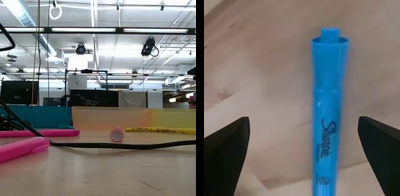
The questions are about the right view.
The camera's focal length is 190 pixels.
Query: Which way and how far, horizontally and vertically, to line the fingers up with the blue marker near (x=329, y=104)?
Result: 0.5 inches to the right, then 0.6 inches up
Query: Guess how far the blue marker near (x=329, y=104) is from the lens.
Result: Approx. 4.0 inches
